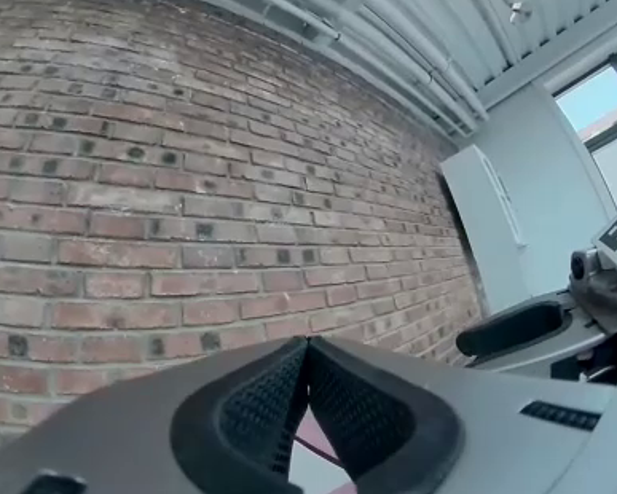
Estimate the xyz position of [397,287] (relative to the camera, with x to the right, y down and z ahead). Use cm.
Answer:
(32.4, 15.2, 85.0)

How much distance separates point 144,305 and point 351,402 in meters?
0.455

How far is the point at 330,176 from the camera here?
81.8 centimetres

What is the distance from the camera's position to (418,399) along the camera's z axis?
0.202 ft

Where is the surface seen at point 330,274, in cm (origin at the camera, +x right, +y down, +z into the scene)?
(6.3, 8.0, 68.5)

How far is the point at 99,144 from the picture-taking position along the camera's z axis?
15.83 inches

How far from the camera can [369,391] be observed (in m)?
0.073

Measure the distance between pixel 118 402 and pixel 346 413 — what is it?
78mm

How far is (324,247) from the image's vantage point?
701 millimetres

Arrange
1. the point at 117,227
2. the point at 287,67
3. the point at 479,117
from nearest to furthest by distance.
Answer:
the point at 117,227, the point at 287,67, the point at 479,117

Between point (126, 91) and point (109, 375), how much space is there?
65.9 centimetres

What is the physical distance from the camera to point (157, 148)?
19.03 inches

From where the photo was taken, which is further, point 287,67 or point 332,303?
point 287,67

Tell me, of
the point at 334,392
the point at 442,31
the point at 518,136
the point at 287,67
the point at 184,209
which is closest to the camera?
the point at 334,392

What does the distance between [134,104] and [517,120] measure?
286.9cm

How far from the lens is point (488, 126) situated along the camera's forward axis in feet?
6.259

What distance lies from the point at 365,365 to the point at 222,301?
45.9 cm

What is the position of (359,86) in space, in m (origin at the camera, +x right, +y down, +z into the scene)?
(0.323, -0.988, 1.277)

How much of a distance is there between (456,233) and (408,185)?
20.26 inches

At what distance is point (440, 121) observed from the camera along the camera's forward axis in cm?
208.4

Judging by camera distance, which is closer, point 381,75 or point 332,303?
point 332,303

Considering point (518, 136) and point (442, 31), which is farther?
point (518, 136)

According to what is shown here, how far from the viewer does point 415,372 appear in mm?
77
